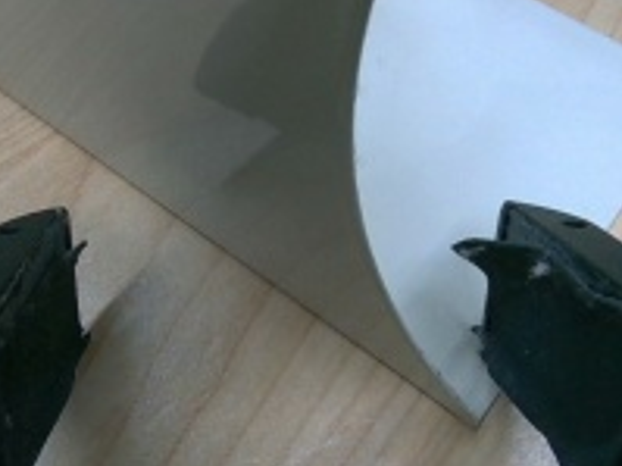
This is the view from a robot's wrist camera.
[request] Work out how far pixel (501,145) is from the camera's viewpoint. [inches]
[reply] 5.1 in
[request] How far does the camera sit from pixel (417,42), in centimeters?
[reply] 14.0 cm
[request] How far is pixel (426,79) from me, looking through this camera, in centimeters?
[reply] 13.5 cm
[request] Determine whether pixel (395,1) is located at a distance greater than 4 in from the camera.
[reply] Yes
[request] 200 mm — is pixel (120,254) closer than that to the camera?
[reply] Yes
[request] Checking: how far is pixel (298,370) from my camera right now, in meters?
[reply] 0.105 m
